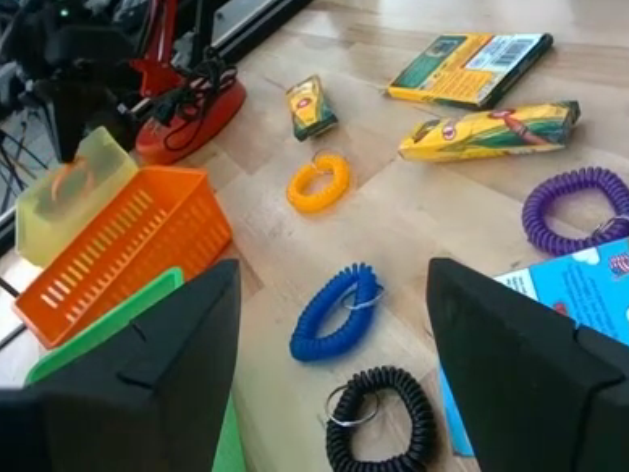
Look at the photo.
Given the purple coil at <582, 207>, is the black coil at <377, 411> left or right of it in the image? left
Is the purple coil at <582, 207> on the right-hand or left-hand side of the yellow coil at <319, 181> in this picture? right
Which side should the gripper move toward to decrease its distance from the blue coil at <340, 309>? right
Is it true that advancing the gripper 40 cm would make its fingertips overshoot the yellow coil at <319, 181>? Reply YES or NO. YES
